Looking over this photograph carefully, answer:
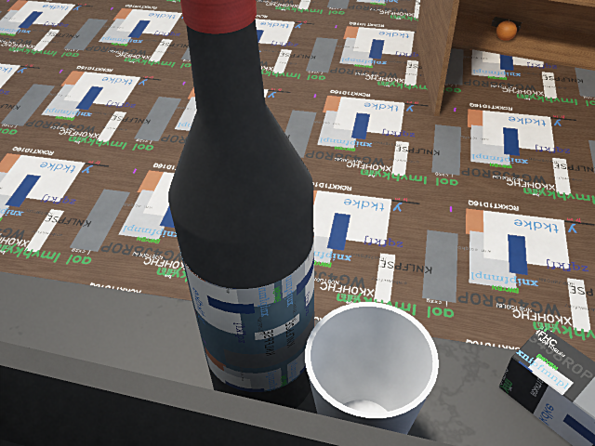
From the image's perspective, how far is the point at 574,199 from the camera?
149.9cm

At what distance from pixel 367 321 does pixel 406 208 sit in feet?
3.70

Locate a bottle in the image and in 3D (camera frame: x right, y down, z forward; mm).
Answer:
(244, 216), at (-25, -3, 295)

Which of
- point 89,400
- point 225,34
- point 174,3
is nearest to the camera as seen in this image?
point 225,34

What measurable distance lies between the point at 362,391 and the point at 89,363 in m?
0.19

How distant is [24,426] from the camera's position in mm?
395

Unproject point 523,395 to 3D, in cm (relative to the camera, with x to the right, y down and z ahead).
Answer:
(15.6, 11.9, 43.0)

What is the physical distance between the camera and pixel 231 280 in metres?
0.32

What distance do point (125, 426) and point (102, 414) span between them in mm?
14

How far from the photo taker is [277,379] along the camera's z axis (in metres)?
0.40

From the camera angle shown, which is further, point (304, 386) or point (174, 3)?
point (174, 3)

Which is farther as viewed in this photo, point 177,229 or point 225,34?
point 177,229

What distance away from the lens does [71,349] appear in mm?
478

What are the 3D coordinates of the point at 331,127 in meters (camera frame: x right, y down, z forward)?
(0.093, -0.261, 1.709)

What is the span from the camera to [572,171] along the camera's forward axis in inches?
61.67

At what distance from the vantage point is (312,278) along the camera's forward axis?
14.47 inches

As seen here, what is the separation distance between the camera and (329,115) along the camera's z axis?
1746 millimetres

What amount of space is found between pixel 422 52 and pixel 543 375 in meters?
1.61
